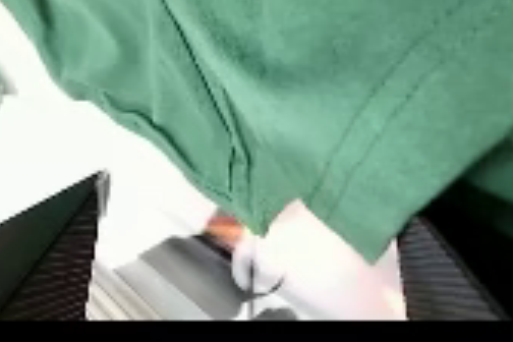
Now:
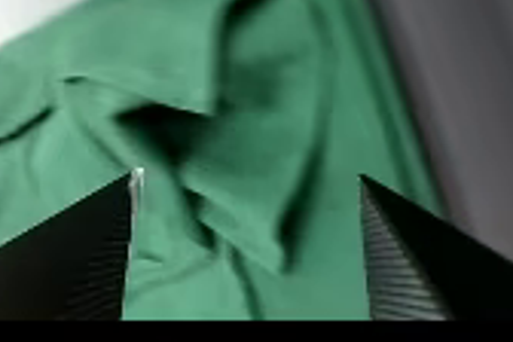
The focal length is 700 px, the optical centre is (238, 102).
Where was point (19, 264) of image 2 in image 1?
on the gripper
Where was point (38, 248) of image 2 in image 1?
on the gripper
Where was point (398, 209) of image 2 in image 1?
on the gripper
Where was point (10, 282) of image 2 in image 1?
on the gripper
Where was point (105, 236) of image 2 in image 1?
on the gripper
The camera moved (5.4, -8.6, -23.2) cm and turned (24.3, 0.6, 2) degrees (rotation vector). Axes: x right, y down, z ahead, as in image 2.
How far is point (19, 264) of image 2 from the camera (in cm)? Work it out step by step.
In image 1: it moves with the camera, so can't triangulate
Depth ~ 14.0 cm
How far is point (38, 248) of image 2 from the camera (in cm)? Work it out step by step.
In image 1: it moves with the camera, so can't triangulate
Depth ~ 14.7 cm
